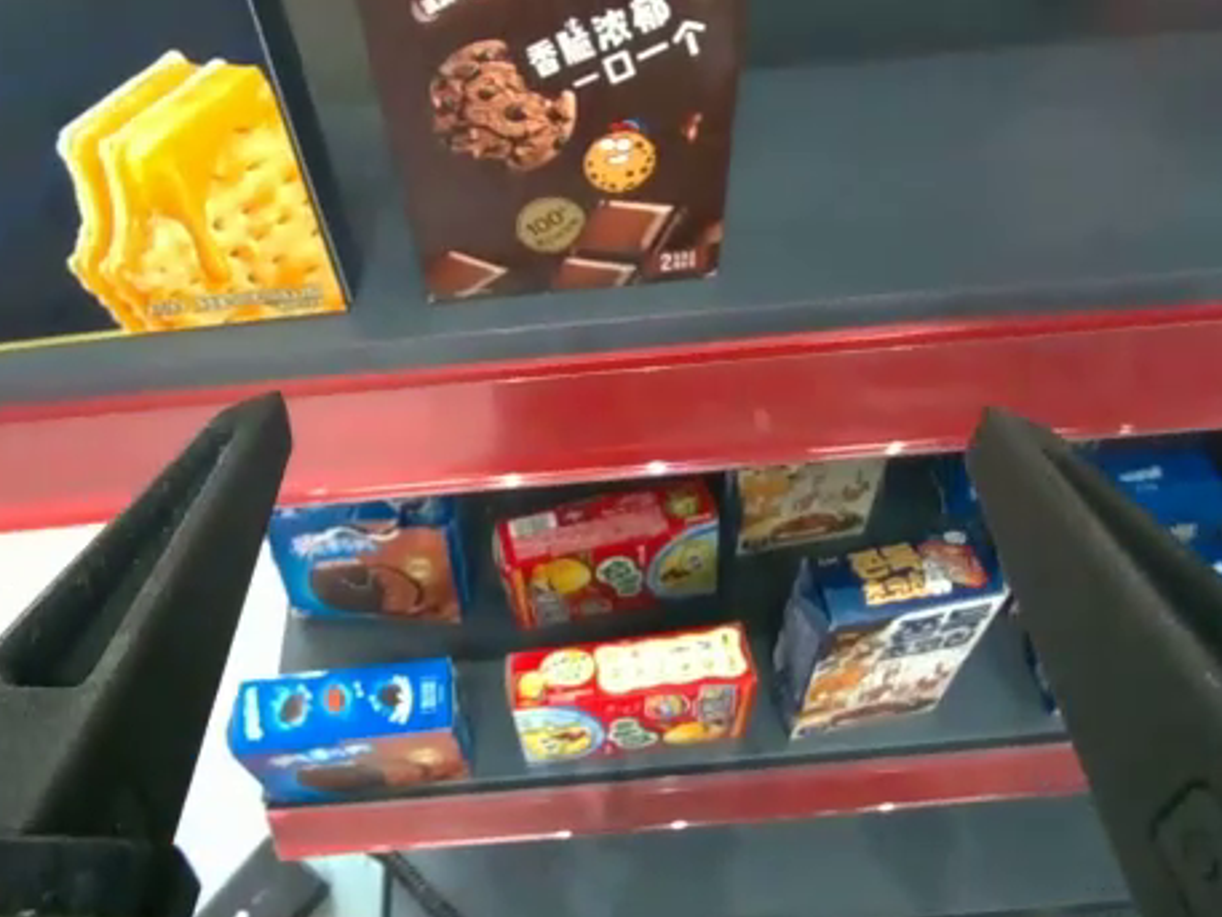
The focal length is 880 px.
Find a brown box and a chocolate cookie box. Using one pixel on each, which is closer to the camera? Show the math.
Brown box: pixel (554, 86), depth ≈ 21.6 cm
Chocolate cookie box: pixel (348, 733), depth ≈ 49.6 cm
Compare the depths: 21.6 < 49.6
Answer: brown box
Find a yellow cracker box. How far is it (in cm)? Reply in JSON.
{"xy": [14, 185], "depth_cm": 23.2}
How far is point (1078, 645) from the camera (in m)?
0.099
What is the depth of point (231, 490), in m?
0.106
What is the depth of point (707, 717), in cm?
52.5
